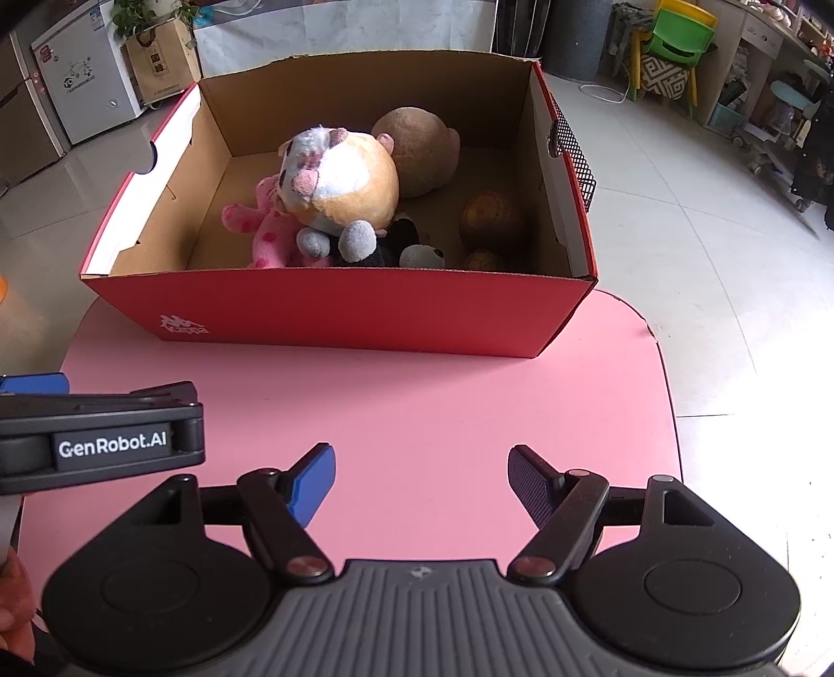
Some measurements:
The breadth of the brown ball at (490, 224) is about 5.0 cm.
